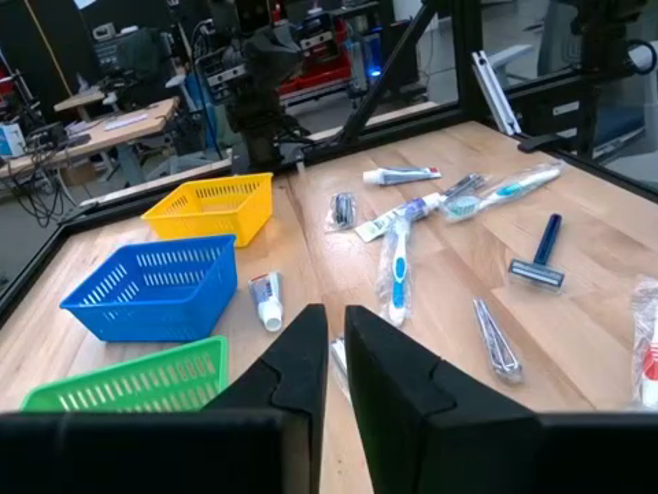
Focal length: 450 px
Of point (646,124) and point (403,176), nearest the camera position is point (403,176).
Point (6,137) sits 76.2 inches from the camera.
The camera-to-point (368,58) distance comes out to 146.1 inches.
